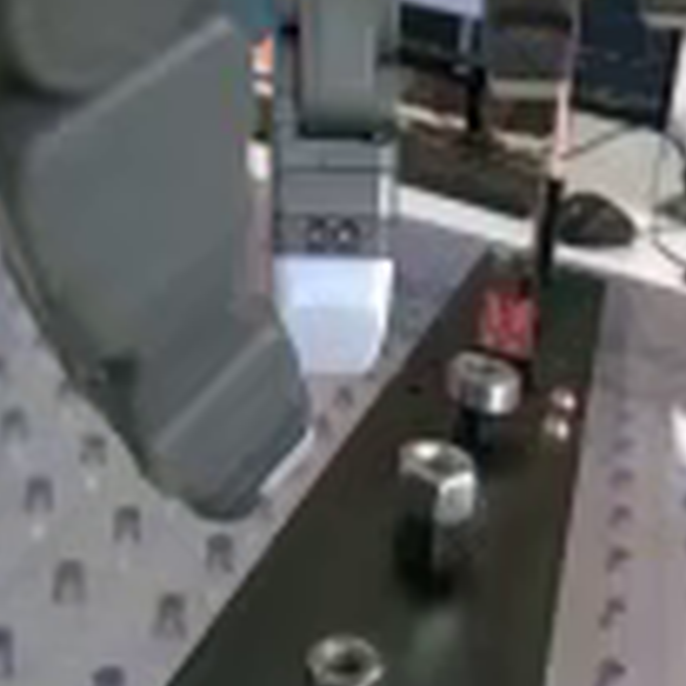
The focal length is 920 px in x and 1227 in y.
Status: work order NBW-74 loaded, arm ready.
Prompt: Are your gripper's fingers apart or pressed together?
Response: They are apart, with a gap between them.

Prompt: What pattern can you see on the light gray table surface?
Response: Regular rows of small holes

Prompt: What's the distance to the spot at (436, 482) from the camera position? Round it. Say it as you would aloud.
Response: Twenty-two centimetres.

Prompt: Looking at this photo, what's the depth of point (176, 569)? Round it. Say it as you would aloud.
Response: Twenty-three centimetres.

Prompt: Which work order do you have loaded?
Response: NBW-74

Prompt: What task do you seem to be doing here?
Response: It looks like you are handling metal nuts that sit on posts along a dark strip.

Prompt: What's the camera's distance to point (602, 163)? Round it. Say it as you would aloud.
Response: One hundred fifteen centimetres.

